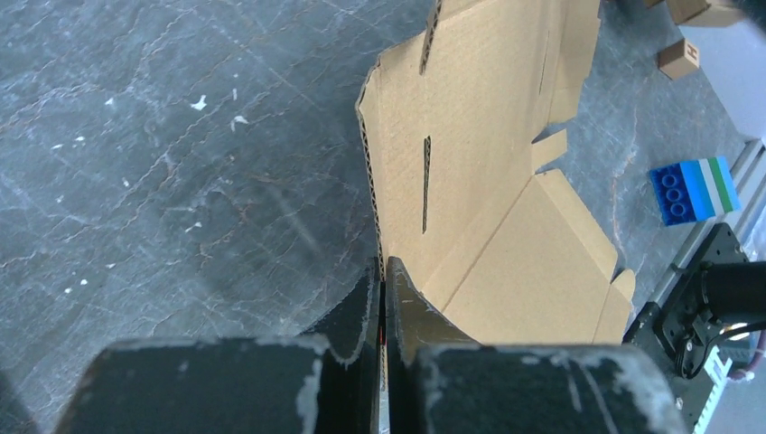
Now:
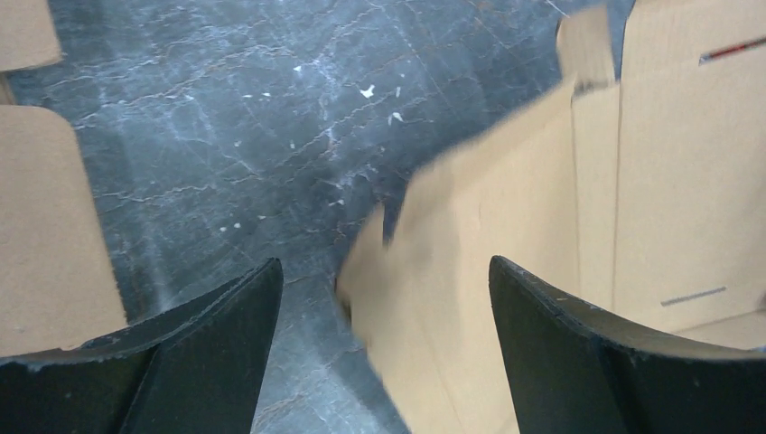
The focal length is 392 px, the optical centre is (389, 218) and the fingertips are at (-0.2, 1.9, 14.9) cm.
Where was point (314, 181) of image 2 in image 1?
[162, 212]
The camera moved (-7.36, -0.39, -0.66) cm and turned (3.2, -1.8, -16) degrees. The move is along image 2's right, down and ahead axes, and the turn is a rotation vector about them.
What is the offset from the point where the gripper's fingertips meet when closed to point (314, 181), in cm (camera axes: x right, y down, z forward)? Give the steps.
Same point in image 1: (162, 212)
Lens distortion: small
Without the rotation = (162, 212) rotated by (-3.2, 1.8, 16) degrees = (186, 174)
Parallax in x = 186 - 314 = -128 px
Pixels from centre = 186 - 389 = -203 px
Depth = (focal length * move right - pixels from centre * move ahead) / parallax = (392 * (-7.36) - (-203) * (-0.66)) / (-128) = (-2885.12 - 133.98) / (-128) = -3019.1 / (-128) = 23.6 cm
Right of the camera = (x - centre x) * depth / focal length = (314 - 389) * 23.6 / 392 = -4.5 cm
Down from the camera = (y - centre y) * depth / focal length = (181 - 218) * 23.6 / 392 = -2.2 cm
Offset = (right, down, depth) - fingertips = (-4.5, -2.2, 23.6) - (-0.2, 1.9, 14.9) = (-4.3, -4.1, 8.7) cm
Would closing now pinch that exact spot? no
